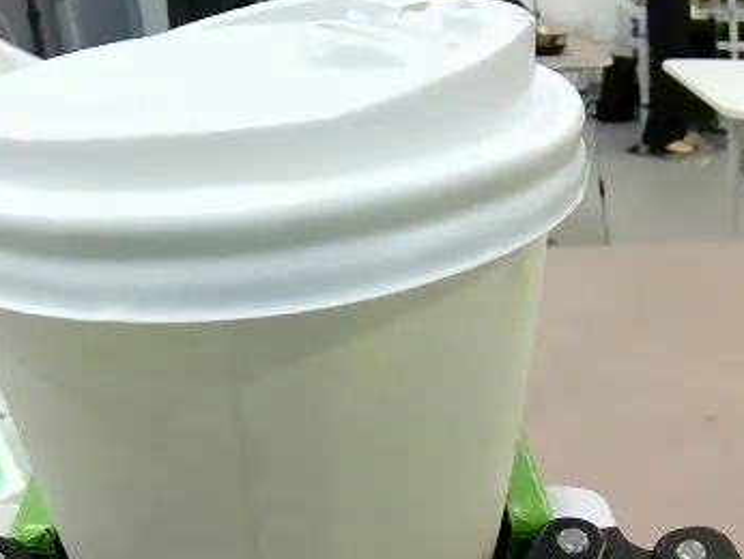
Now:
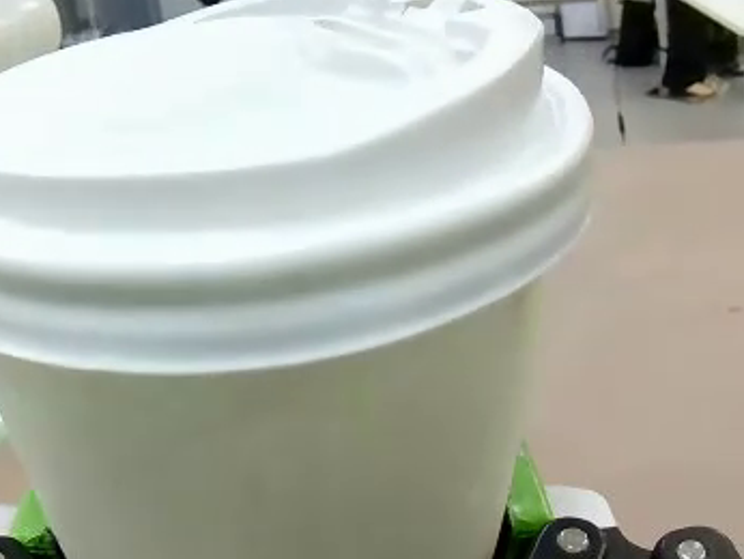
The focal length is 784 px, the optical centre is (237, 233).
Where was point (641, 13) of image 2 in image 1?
[624, 69]
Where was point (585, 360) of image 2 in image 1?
[571, 477]
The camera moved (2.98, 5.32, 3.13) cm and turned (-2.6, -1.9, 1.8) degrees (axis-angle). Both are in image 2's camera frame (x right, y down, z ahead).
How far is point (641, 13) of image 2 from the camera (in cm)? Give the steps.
In image 1: (624, 69)
Lens distortion: too large to triangulate
Depth ~ 386.6 cm
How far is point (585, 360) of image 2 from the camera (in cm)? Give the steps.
In image 1: (571, 477)
Lens distortion: too large to triangulate
Depth ~ 40.6 cm
